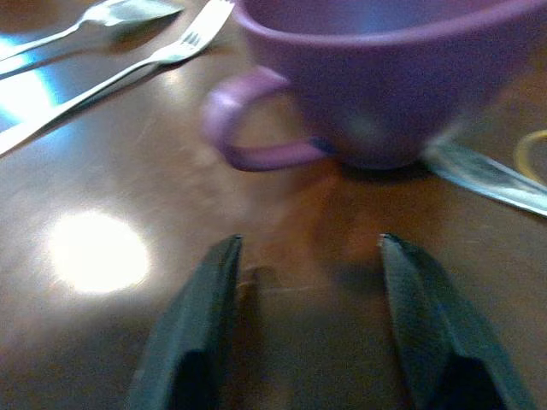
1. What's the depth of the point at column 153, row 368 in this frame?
Its depth is about 0.063 m.
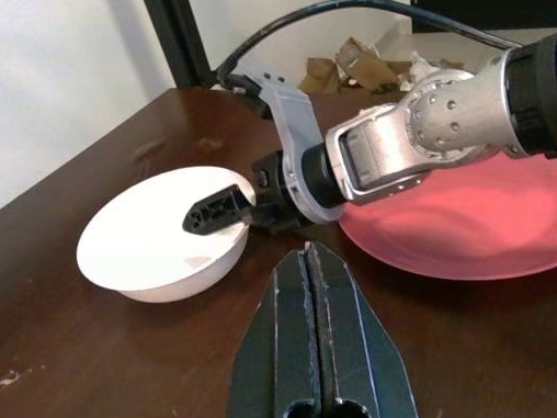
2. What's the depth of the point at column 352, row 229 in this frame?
Its depth is about 0.350 m.
